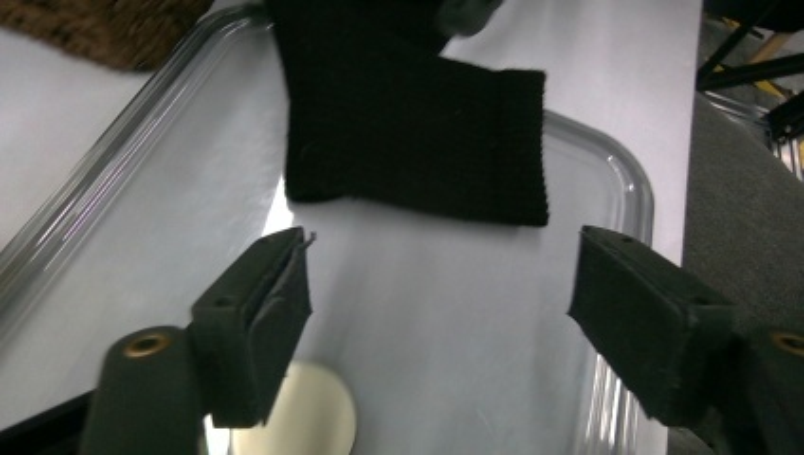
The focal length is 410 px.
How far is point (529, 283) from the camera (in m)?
0.153
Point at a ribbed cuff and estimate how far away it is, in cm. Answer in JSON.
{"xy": [492, 143], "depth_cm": 15.7}
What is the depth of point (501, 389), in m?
0.137
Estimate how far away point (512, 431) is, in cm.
13.3
